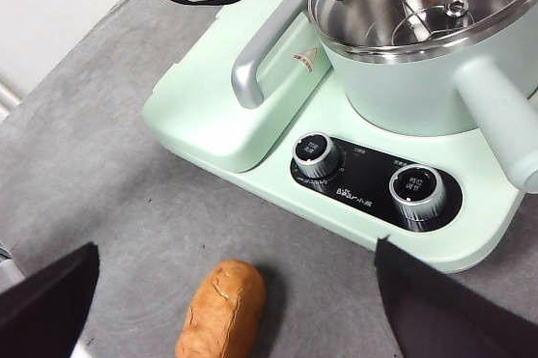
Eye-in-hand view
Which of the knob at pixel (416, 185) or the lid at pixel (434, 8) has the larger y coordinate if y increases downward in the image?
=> the knob
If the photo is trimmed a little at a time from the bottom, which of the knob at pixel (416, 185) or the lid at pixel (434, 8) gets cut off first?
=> the knob
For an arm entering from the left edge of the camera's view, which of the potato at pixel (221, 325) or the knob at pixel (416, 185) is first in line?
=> the potato
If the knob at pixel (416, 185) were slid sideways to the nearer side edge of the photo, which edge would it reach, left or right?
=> right
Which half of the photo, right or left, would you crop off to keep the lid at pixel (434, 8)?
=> left
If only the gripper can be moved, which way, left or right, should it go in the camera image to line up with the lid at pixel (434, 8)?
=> right
